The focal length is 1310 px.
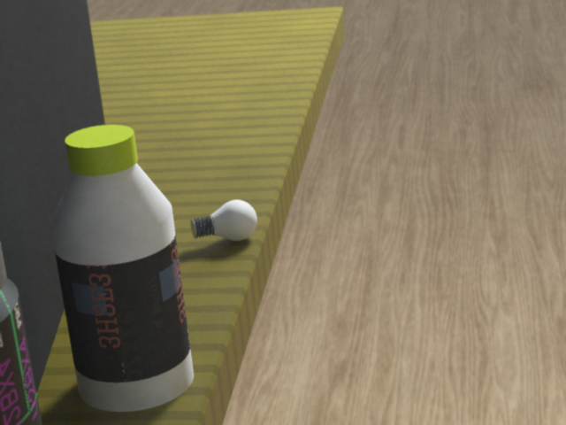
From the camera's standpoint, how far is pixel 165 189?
0.852 metres

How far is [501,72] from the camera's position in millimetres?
3710

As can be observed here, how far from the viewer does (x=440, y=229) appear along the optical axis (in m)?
2.709

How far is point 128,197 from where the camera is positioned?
565mm

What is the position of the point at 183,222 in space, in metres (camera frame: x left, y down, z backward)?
(0.061, 0.006, -0.796)

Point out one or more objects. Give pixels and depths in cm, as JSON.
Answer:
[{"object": "bottle", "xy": [119, 276], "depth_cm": 56.6}]

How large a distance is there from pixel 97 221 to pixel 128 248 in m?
0.017

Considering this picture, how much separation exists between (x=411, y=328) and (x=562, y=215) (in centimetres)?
57.5

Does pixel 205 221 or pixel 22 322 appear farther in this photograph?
pixel 205 221

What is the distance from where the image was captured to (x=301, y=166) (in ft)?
3.077

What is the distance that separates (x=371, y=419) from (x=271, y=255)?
1.295 metres

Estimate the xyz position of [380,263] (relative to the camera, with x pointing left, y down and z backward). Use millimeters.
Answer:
(-193, 100, -2582)

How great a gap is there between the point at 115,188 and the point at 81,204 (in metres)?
0.016

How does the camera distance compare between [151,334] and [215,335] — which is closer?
[151,334]

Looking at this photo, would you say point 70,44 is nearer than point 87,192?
No

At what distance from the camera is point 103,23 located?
1306mm

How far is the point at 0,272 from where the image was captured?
403 millimetres

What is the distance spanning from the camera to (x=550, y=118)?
3.302m
